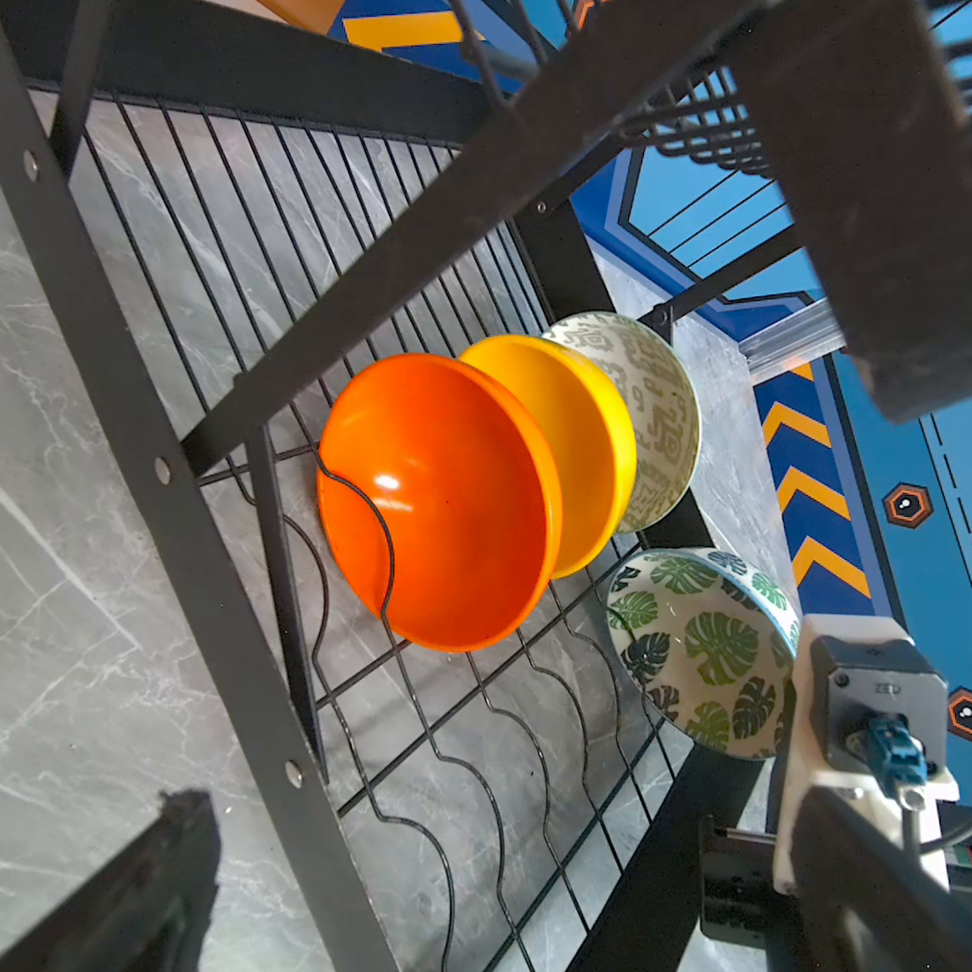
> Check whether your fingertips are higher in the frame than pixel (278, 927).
yes
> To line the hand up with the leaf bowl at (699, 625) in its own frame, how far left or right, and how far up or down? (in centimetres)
10.9 to the right / 13.6 down
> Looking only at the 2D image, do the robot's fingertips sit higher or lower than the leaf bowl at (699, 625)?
lower
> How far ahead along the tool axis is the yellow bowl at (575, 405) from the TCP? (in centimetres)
17.8
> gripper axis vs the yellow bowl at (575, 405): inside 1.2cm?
no
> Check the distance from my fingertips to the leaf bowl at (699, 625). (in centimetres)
27.5
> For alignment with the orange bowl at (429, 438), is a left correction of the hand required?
yes
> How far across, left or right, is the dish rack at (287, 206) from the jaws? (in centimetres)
11.5 to the left
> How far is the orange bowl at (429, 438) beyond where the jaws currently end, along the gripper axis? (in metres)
0.170
